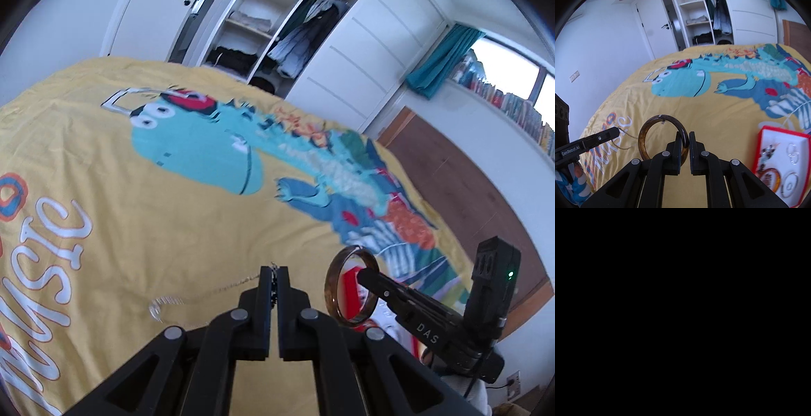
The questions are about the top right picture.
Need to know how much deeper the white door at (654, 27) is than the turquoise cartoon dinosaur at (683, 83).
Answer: 90.7 centimetres
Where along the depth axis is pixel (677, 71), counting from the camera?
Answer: 57.9 centimetres
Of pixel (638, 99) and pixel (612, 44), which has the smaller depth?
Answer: pixel (638, 99)
